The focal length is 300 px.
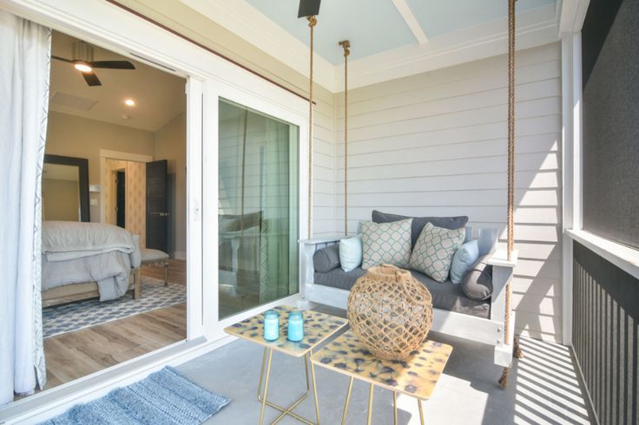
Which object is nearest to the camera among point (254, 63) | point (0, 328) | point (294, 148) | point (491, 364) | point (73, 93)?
point (0, 328)

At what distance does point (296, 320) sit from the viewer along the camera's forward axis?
1.37m

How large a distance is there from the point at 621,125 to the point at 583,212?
43.4 inches

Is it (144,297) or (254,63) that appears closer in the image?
(254,63)

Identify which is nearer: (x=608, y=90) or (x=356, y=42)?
(x=608, y=90)

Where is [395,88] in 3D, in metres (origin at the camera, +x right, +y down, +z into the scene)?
(0.83, -1.36, 3.33)

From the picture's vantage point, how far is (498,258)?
6.01ft

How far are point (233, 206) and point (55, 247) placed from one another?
1.90 meters

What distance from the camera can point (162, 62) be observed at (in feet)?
6.64

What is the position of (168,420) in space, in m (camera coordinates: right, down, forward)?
(-0.76, 1.05, 1.53)

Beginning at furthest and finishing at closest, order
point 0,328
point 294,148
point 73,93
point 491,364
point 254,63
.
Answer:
point 73,93 > point 294,148 > point 254,63 > point 491,364 > point 0,328

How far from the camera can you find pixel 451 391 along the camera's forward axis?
1.84m

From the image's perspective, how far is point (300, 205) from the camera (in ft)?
10.8

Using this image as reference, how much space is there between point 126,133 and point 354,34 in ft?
17.2

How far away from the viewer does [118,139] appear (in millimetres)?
5945

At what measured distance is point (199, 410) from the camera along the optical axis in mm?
1612

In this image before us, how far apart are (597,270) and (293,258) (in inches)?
94.7

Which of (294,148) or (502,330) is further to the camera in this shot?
(294,148)

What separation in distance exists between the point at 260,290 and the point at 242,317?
0.98ft

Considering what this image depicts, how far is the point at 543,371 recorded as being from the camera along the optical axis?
205 cm

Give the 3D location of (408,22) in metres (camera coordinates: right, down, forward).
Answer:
(0.79, -1.70, 2.71)

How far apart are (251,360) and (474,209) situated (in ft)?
7.66

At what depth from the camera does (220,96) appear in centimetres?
241
